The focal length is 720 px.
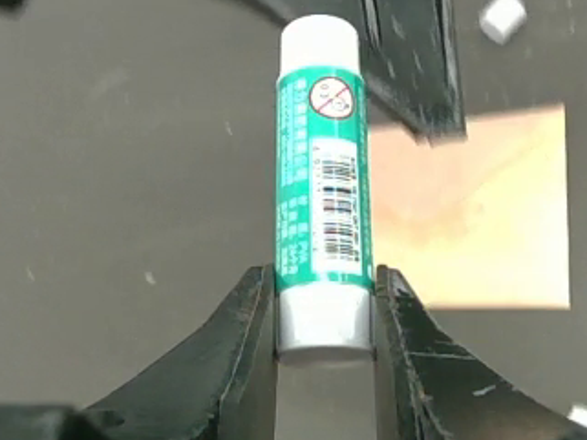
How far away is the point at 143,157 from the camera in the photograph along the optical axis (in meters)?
0.519

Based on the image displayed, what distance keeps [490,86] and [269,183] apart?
0.491ft

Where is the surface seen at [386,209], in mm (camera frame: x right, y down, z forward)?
(54, -7, 412)

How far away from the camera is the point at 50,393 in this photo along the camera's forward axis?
18.64 inches

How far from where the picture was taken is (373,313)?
13.3 centimetres

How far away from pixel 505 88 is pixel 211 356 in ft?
1.161

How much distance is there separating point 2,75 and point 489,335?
0.485 metres

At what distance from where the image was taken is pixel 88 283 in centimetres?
49.5

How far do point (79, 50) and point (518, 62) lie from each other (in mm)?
367

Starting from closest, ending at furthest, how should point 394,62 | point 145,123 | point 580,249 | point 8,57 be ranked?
point 394,62
point 580,249
point 145,123
point 8,57

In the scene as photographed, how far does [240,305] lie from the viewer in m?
0.120

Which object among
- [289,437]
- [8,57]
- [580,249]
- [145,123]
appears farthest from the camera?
[8,57]

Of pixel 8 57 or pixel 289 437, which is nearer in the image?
pixel 289 437

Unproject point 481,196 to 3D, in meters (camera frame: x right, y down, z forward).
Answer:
(0.104, -0.013, 0.390)

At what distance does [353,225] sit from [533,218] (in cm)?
26.2

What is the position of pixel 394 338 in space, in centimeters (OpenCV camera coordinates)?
(1.5, 1.8, 10.9)

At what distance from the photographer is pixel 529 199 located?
14.85 inches

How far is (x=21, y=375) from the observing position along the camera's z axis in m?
0.491

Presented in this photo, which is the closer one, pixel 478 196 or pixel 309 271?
pixel 309 271

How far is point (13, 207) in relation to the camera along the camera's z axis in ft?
1.839

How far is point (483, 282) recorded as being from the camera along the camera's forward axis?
14.65 inches
